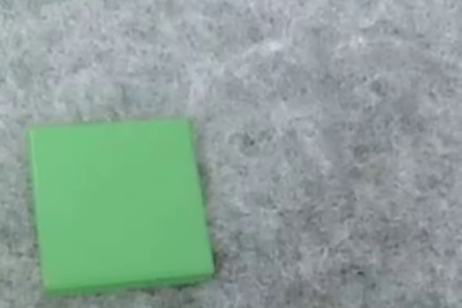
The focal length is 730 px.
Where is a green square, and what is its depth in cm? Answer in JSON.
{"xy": [122, 203], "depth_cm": 15.6}
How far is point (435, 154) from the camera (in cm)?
18.1
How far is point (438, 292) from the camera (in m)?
0.172
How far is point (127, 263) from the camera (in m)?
0.153
